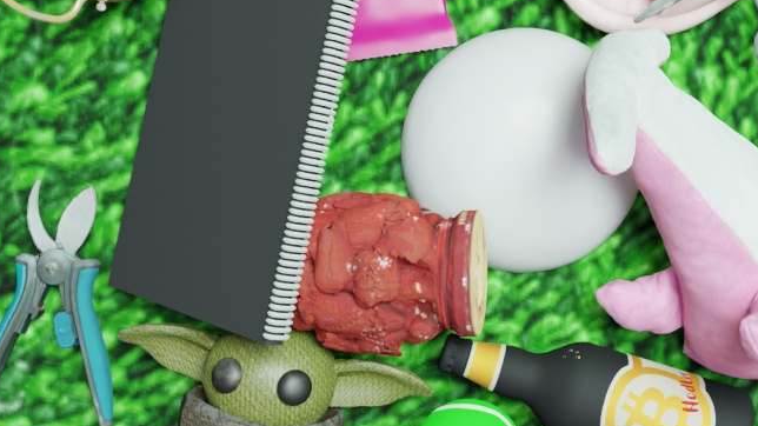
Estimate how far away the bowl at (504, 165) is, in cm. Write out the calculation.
Endpoints: (518, 28), (518, 273)
True span ≈ 14.5 cm
Apparent span = 273 - 28 = 245 px
Focal length ≈ 1080 px
Distance = focal length × true span / apparent span = 1080 × 14.5 / 245 = 63.9 cm
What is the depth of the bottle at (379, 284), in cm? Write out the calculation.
Endpoints: (301, 275), (487, 274)
True span ≈ 10.4 cm
Apparent span = √((487 - 301)² + (275 - 274)²) = 186 px
Distance = focal length × true span / apparent span = 1080 × 10.4 / 186 = 60.4 cm
